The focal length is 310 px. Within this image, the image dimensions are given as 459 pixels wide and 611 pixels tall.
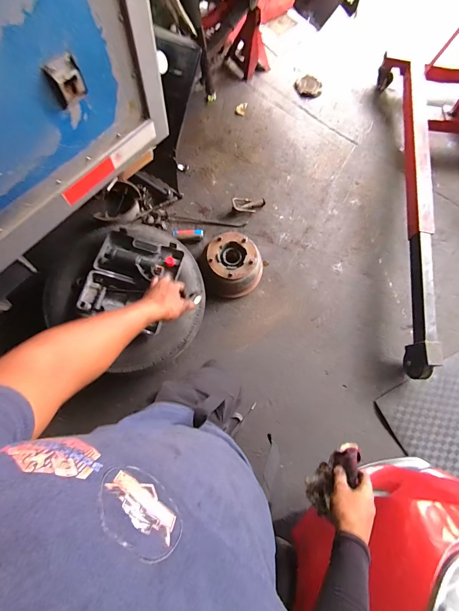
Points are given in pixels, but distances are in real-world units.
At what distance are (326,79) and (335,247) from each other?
4.180 feet

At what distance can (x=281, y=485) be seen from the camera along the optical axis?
1.425 m

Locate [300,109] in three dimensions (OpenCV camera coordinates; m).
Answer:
(0.468, -1.294, 2.020)

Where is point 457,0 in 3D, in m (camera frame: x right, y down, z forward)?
(1.233, -1.649, 1.658)

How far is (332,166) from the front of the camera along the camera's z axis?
190.8cm

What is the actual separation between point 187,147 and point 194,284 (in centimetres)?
94.0

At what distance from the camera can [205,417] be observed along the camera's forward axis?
0.537m

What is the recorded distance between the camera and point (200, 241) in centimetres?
172.3

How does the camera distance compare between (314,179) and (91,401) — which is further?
(314,179)

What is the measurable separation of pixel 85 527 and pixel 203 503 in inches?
6.21

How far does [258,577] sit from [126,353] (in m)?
1.179

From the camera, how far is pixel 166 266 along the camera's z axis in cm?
141.2

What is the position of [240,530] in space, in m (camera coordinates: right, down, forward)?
(0.011, 0.235, 0.320)

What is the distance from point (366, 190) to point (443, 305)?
2.622 ft

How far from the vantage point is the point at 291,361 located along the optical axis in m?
1.591

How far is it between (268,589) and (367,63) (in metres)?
2.743

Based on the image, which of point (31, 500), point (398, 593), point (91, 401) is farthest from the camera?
point (91, 401)

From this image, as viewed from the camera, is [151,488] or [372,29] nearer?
[151,488]

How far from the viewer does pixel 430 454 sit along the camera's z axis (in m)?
1.484

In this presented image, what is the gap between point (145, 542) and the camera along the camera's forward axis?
202 mm

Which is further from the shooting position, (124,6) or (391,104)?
(391,104)

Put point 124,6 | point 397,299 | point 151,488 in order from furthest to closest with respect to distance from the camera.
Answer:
1. point 397,299
2. point 124,6
3. point 151,488

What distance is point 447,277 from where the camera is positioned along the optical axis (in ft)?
5.776
